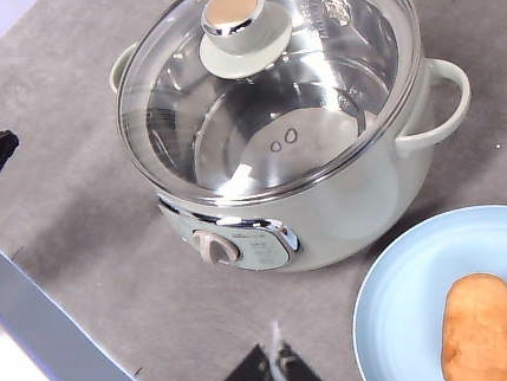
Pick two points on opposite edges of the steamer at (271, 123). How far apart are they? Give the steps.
Real span ≈ 23.0 cm
Edges: (158, 205), (418, 17)
Apparent span = √((418 − 158)² + (205 − 17)²) = 321 px
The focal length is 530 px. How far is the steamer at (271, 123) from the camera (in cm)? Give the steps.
Distance = focal length × real span / apparent span = 530 × 23.0 / 321 = 38.0 cm
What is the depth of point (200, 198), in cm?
37.2
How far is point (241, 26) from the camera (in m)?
0.35
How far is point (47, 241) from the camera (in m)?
0.58
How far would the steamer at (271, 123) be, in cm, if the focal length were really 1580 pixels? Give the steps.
Distance = focal length × real span / apparent span = 1580 × 23.0 / 321 = 113.2 cm
